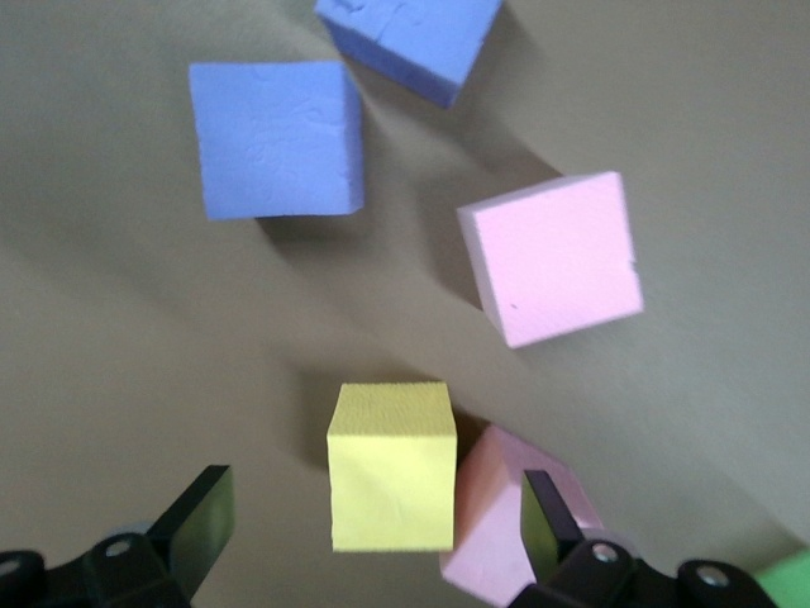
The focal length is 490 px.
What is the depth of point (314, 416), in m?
0.29
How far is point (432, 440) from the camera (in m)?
0.23
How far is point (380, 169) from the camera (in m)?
0.25
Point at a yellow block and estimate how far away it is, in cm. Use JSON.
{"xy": [392, 465], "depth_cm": 22.7}
